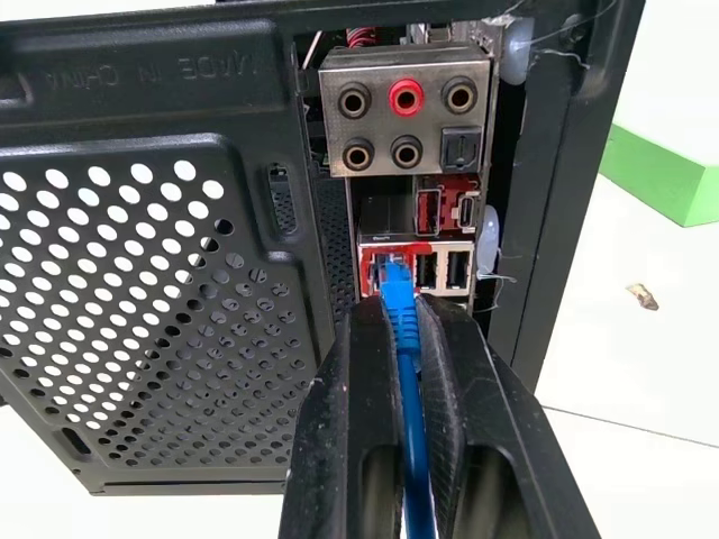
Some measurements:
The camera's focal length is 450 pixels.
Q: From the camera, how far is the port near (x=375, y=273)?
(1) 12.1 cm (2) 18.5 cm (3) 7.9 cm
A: (1) 12.1 cm
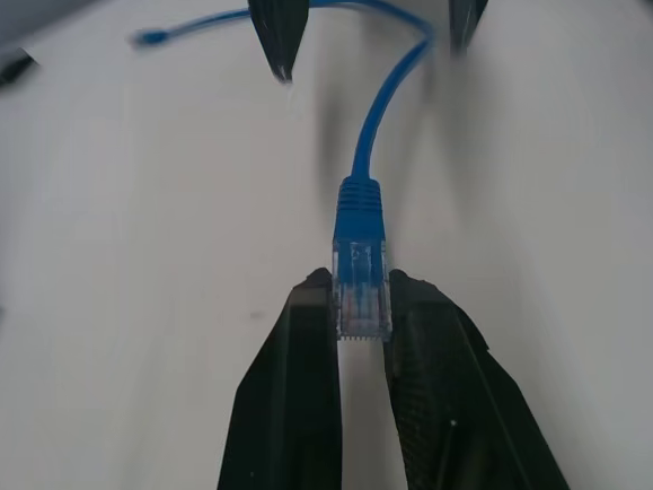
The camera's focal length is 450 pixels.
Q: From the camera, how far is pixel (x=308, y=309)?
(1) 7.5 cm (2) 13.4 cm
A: (1) 7.5 cm
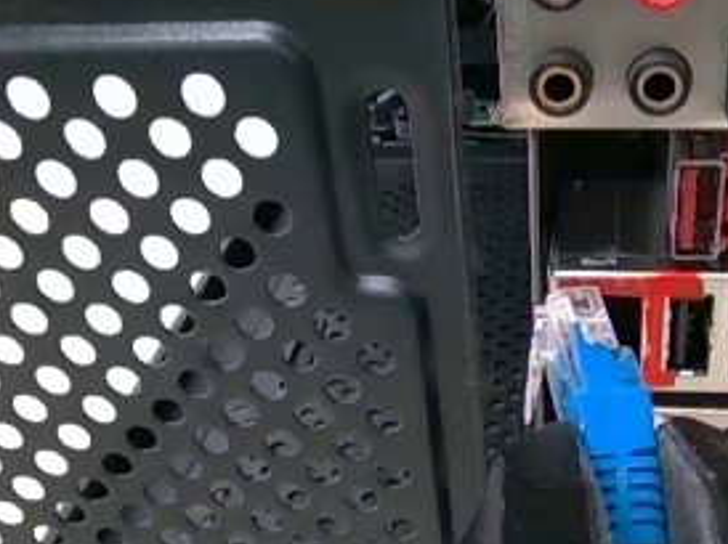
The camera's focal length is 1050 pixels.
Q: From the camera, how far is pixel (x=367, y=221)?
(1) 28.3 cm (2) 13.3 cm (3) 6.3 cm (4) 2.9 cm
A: (2) 13.3 cm
